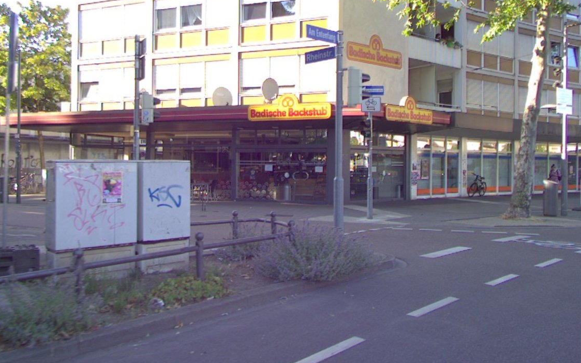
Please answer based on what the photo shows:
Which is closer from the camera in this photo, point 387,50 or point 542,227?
point 542,227

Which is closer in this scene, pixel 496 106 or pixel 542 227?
pixel 542 227

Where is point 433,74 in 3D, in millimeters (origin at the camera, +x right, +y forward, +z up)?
(6573, 24999, 4823)

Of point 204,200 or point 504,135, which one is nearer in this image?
point 204,200

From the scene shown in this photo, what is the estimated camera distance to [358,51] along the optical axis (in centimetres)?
2069

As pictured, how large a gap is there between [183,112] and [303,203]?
18.4 ft

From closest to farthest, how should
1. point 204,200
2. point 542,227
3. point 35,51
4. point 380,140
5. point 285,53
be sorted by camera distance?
point 542,227 → point 204,200 → point 285,53 → point 380,140 → point 35,51

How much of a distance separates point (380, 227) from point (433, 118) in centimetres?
856

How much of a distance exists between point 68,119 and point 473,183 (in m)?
19.6

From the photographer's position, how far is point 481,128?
24333mm

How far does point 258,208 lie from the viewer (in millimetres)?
18065

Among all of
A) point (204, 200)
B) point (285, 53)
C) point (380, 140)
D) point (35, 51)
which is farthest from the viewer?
point (35, 51)

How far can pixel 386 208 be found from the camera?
1819 centimetres

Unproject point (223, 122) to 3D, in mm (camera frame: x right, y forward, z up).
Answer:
(-2621, 19790, 2211)

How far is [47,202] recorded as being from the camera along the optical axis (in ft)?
20.1

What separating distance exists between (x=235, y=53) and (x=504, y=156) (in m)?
16.2

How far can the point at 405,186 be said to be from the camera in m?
23.6

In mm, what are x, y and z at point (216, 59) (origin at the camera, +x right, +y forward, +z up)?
(-3113, 21223, 4942)

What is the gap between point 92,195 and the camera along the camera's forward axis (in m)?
6.25

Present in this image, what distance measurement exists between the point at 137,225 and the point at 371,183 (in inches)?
690

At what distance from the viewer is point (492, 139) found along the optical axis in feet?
91.9

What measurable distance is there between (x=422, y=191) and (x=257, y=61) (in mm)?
9471

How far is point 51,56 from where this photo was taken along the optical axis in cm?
2934
